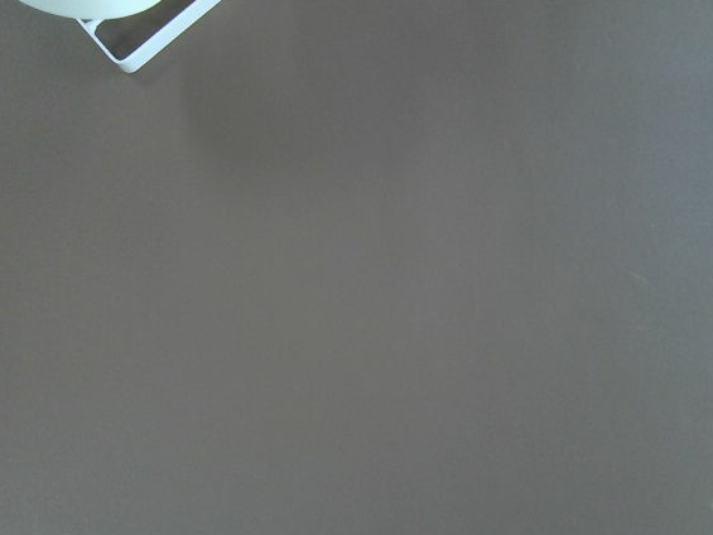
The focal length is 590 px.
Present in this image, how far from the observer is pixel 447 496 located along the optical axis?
316 millimetres

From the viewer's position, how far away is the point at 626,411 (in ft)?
1.056

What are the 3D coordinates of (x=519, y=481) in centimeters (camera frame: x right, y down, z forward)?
(9.0, 11.8, 31.8)

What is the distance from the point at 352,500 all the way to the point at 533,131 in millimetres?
224

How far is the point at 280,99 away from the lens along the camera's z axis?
318 mm

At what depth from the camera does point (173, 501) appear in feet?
1.018

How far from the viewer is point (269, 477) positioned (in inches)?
12.31

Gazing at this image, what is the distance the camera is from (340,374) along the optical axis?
316 millimetres

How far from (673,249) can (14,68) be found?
0.369m

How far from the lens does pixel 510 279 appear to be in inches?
12.65

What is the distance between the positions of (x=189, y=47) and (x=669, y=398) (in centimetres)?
32.6

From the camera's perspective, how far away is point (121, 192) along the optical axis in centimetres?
31.3

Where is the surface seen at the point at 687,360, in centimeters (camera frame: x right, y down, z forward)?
(18.7, 5.2, 32.4)

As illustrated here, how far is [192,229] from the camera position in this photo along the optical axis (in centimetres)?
31.5

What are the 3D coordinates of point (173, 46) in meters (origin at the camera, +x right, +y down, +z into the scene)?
(-0.097, -0.117, 0.317)

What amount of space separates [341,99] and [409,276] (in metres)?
0.103

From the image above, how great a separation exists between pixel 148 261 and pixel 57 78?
0.106 metres

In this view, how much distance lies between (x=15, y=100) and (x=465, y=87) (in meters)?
0.237
